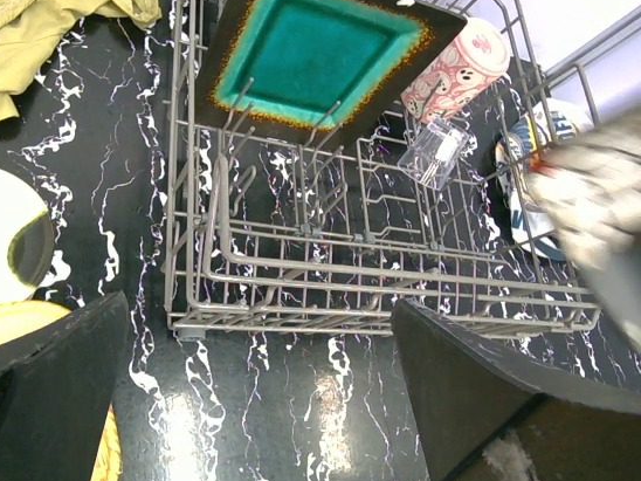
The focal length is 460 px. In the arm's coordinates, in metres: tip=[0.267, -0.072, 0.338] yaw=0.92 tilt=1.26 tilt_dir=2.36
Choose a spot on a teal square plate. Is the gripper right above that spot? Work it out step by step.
Teal square plate: at (322, 39)
Going straight down, the gripper lands at: (135, 384)
Error right in the picture ≈ 0.111 m
Error up in the picture ≈ 0.297 m
Picture right, in the arm's axes = (cos(yaw), sin(yaw)) = (cos(0.92), sin(0.92)) = (0.606, 0.796)
Picture up, in the arm's axes = (-sin(yaw), cos(yaw)) = (-0.796, 0.606)
Move = error right · picture right + error up · picture up = 0.111 · (0.606, 0.796) + 0.297 · (-0.796, 0.606) = (-0.169, 0.268) m
Target = tip + move = (0.267, -0.072) + (-0.169, 0.268) = (0.098, 0.196) m
Length of the move = √((-0.169)² + 0.268²) = 0.317 m
Lined up (within 0.02 m)? 0.317 ≥ 0.02, so no
